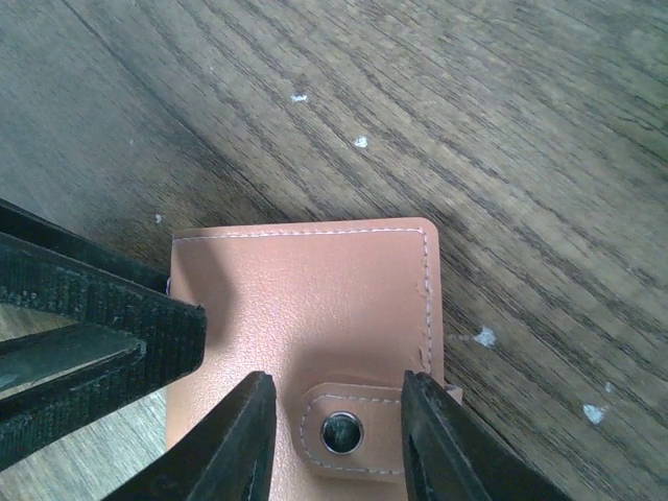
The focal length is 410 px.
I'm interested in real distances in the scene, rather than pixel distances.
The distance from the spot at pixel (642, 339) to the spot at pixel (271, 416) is 9.8 cm.
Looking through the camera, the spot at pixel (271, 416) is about 9.7 cm away.
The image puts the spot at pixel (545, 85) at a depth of 11.8 cm.
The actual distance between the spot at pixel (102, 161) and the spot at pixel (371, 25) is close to 10.5 cm.
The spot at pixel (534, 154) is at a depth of 11.7 cm.
